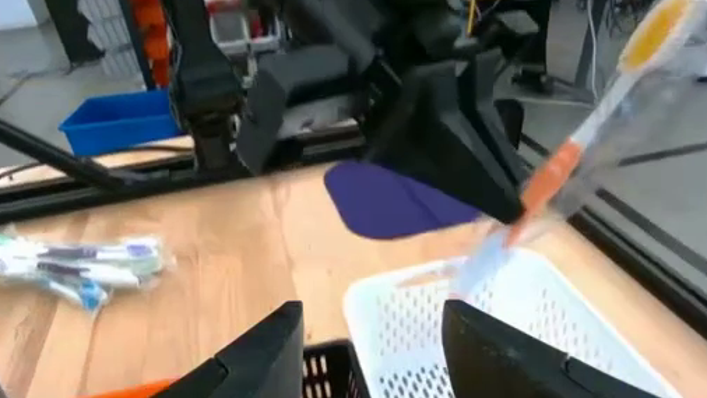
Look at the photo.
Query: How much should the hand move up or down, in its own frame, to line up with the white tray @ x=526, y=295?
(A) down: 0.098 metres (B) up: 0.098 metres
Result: A
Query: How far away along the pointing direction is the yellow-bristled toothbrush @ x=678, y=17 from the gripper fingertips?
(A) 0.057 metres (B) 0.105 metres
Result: A
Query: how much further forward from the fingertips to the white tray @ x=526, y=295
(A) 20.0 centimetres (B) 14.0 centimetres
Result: A
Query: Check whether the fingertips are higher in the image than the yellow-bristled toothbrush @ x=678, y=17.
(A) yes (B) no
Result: B
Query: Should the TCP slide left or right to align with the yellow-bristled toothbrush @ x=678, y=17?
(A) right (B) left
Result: A
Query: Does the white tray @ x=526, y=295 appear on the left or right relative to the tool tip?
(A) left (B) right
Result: B
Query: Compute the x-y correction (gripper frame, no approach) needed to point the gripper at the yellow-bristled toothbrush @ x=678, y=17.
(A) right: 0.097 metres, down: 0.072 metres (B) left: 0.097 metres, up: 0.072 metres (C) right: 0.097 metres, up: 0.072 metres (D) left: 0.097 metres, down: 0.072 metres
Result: C
